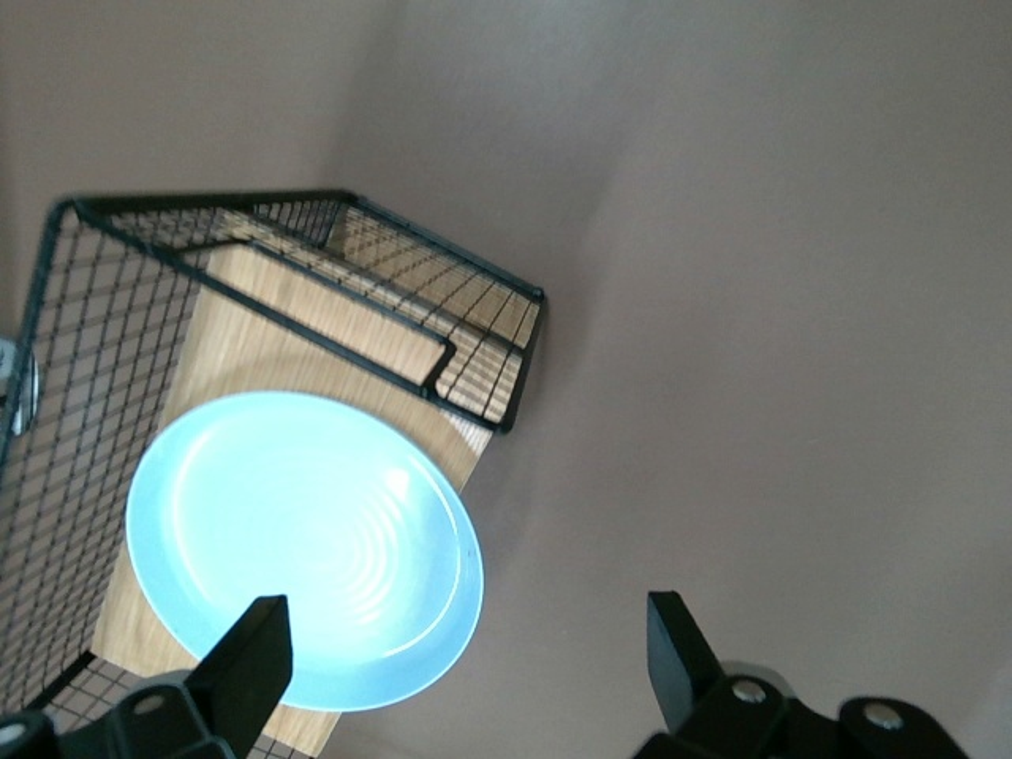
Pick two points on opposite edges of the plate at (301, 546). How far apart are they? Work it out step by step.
Real size ≈ 18.2 cm
Edge pixels: (142, 461), (470, 636)
Size in the image = √((470 - 142)² + (636 - 461)²) = 372 px
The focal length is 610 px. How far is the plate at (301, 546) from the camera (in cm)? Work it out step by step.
Depth = focal length · real size / size in the image = 610 · 18.2 / 372 = 29.8 cm
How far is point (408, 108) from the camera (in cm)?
39.7
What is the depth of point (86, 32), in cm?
40.4
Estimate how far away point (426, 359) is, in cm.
27.9
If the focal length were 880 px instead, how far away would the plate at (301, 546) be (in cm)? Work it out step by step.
Depth = focal length · real size / size in the image = 880 · 18.2 / 372 = 43.1 cm
